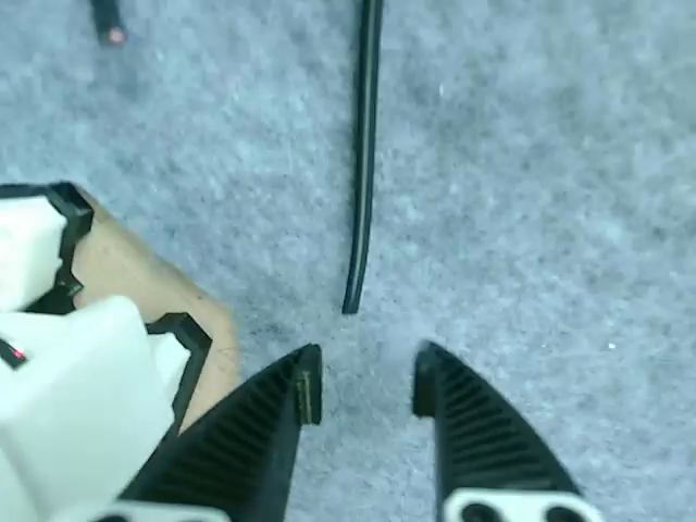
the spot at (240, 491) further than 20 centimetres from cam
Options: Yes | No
No
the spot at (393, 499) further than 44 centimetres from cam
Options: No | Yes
No
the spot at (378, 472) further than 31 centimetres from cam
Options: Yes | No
No
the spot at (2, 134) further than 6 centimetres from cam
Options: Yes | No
Yes
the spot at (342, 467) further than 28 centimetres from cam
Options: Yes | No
No
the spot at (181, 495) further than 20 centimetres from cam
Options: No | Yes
No
